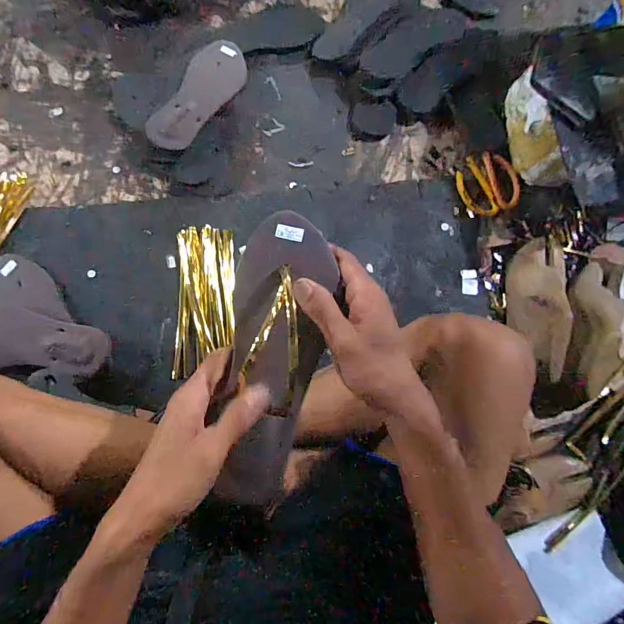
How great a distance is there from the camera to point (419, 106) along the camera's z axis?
66.9 centimetres

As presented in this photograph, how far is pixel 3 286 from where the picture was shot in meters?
0.53

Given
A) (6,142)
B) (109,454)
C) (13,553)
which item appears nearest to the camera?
(13,553)

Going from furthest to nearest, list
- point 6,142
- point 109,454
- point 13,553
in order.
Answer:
point 6,142 → point 109,454 → point 13,553

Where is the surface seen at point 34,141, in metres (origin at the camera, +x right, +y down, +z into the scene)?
(-0.463, -0.285, 0.597)

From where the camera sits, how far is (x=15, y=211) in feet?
1.86

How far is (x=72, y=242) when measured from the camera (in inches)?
22.21

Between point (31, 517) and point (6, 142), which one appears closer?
point (31, 517)

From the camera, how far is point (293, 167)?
0.64m

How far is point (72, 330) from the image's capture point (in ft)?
1.73

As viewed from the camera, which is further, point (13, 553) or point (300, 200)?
point (300, 200)

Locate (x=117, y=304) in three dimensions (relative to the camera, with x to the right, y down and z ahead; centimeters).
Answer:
(-29.2, -1.3, 55.6)

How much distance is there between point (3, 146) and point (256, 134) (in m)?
0.42

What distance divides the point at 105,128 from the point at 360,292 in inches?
22.10

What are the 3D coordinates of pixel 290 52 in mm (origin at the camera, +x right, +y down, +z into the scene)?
(-38, -449, 650)

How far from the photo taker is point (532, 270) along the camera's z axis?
0.59 metres

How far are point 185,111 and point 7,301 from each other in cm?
39.9

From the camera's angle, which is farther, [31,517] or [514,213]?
[514,213]

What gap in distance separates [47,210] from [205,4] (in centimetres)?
44.8

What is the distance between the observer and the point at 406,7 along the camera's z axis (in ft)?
2.29

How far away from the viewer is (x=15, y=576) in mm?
337

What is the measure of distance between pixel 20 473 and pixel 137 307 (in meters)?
0.26

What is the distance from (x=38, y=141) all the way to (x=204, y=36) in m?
0.33
